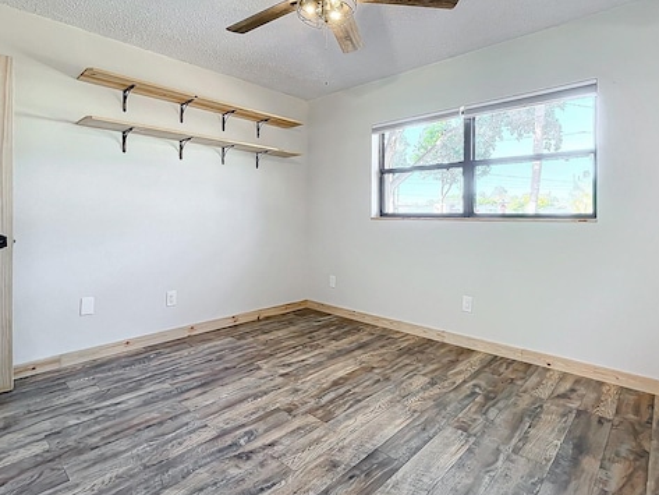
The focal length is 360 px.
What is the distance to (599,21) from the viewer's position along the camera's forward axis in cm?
230

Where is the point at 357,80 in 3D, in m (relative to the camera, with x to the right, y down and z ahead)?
(0.28, -1.69, 3.53)

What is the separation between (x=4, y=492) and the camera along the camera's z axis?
149cm

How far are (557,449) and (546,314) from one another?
1.14 metres

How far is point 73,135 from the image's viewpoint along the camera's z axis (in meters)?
2.63

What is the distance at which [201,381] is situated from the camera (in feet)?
8.04

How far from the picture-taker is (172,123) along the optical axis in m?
3.08

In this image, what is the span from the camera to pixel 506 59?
2709mm

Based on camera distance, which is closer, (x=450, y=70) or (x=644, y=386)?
(x=644, y=386)

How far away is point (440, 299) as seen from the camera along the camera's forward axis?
323cm

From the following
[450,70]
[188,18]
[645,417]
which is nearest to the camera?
[645,417]

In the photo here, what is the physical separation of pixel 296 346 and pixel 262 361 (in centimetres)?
39

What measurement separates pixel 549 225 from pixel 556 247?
165 mm

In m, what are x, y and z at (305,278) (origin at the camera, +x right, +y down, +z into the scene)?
(-0.27, 0.34, 4.36)

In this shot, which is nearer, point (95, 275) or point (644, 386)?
point (644, 386)

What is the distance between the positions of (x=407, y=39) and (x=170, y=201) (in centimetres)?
237

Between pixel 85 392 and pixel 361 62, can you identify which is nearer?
pixel 85 392

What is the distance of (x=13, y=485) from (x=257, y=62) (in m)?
3.09

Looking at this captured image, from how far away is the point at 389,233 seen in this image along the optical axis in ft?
11.7

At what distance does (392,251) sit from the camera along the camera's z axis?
354 centimetres

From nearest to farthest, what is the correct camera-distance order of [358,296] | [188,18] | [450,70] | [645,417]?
1. [645,417]
2. [188,18]
3. [450,70]
4. [358,296]

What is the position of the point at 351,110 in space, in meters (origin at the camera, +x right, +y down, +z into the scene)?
(0.24, -1.47, 3.77)

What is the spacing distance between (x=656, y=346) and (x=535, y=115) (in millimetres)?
1728
